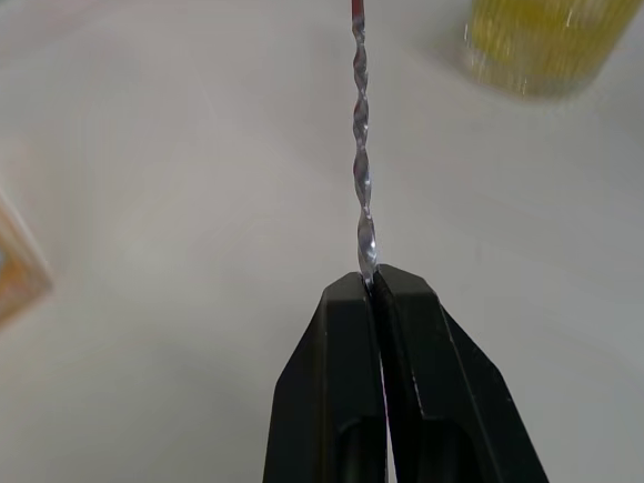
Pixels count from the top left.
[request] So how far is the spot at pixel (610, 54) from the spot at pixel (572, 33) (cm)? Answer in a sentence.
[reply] The segment joining the spot at pixel (610, 54) and the spot at pixel (572, 33) has a length of 3.1 cm.
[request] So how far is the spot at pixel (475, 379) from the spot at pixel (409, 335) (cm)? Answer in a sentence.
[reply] The segment joining the spot at pixel (475, 379) and the spot at pixel (409, 335) has a length of 1.1 cm.
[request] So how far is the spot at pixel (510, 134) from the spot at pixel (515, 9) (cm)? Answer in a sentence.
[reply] The segment joining the spot at pixel (510, 134) and the spot at pixel (515, 9) has a length of 5.0 cm.
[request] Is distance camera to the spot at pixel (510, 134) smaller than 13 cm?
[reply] no
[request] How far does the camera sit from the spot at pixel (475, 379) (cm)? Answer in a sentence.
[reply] The camera sees the spot at pixel (475, 379) at a depth of 6.3 cm.
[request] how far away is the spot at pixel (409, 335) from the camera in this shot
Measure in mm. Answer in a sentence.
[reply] The depth of the spot at pixel (409, 335) is 68 mm.
